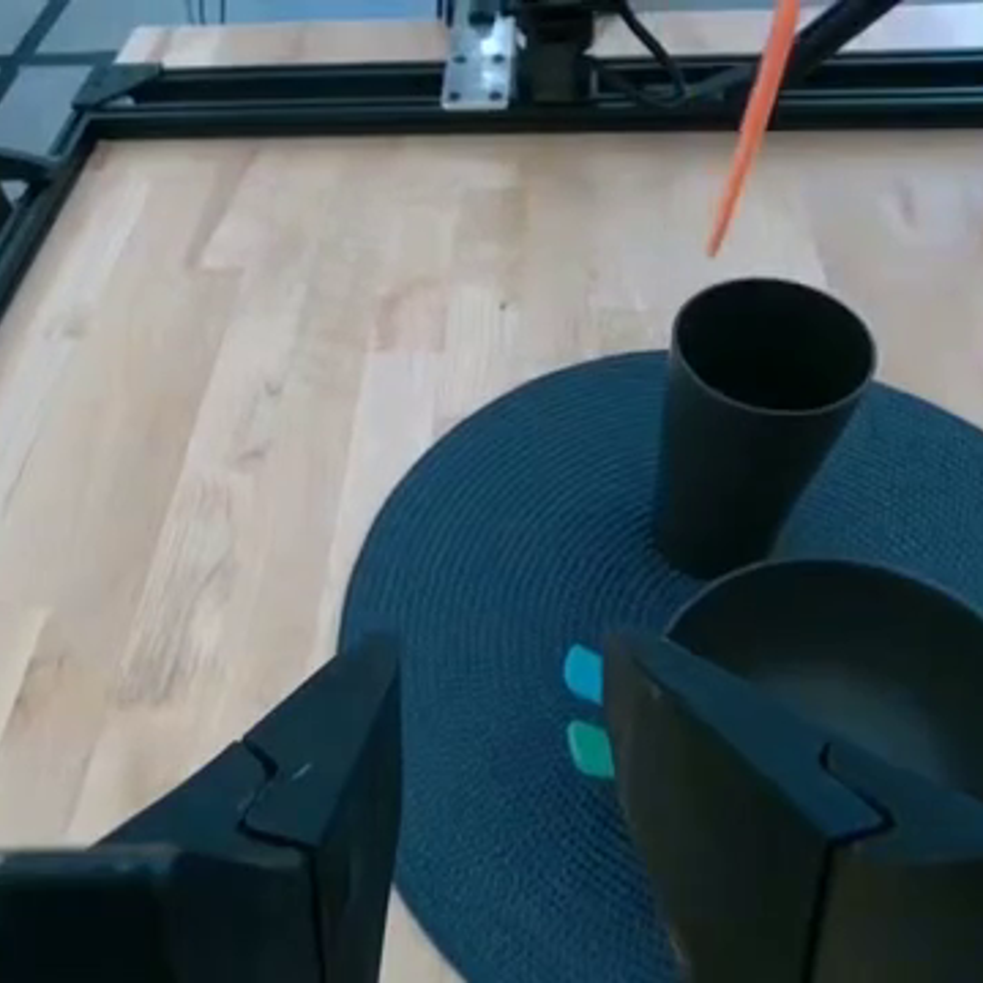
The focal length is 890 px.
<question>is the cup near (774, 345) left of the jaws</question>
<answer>No.</answer>
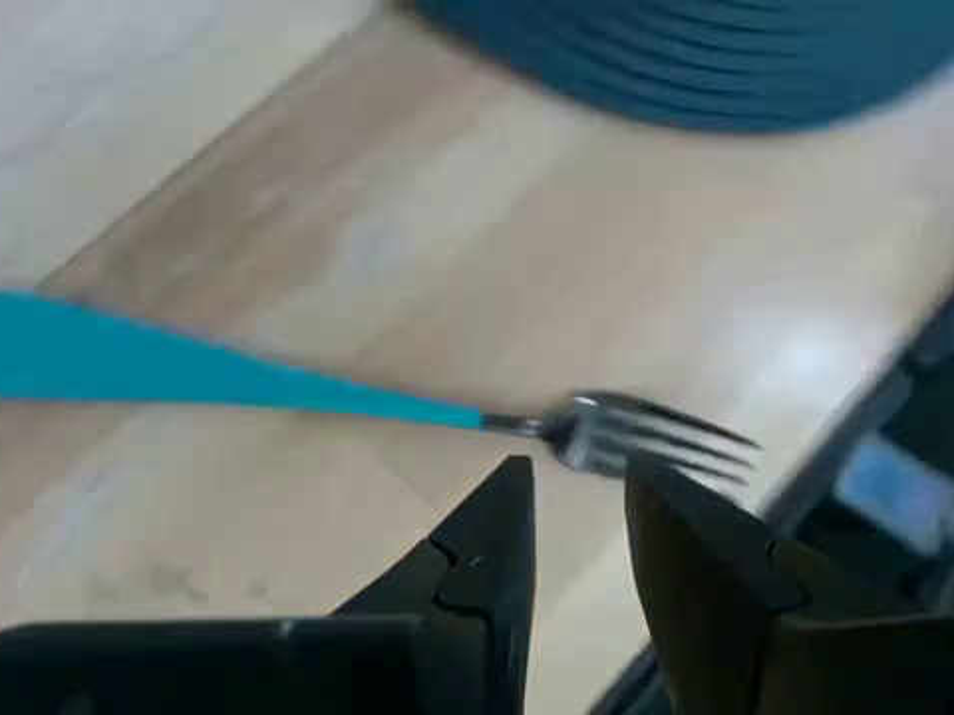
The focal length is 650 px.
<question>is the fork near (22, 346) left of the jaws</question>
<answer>Yes.</answer>
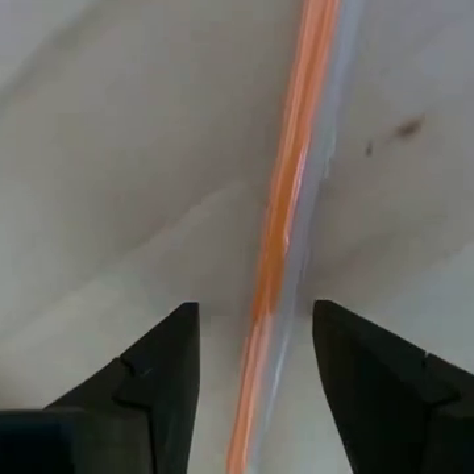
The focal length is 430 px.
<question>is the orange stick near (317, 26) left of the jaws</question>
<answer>No.</answer>
